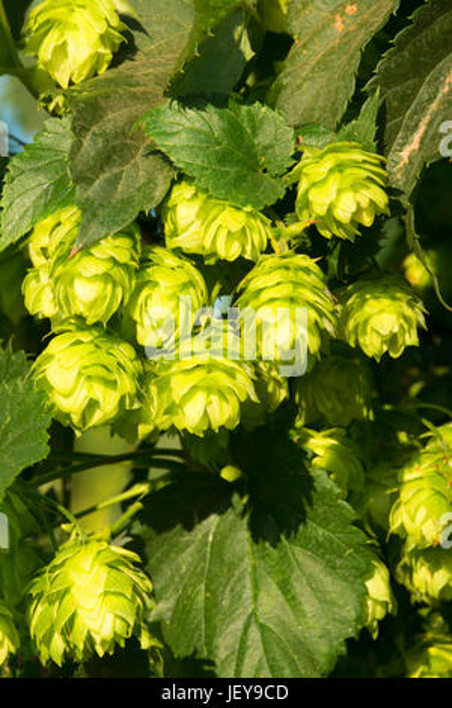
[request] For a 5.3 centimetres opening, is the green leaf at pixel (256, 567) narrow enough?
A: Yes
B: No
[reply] B
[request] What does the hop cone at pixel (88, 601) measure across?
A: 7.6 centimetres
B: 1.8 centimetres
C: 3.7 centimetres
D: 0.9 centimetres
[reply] C
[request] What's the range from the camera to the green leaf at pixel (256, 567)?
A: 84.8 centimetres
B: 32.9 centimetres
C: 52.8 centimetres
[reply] C
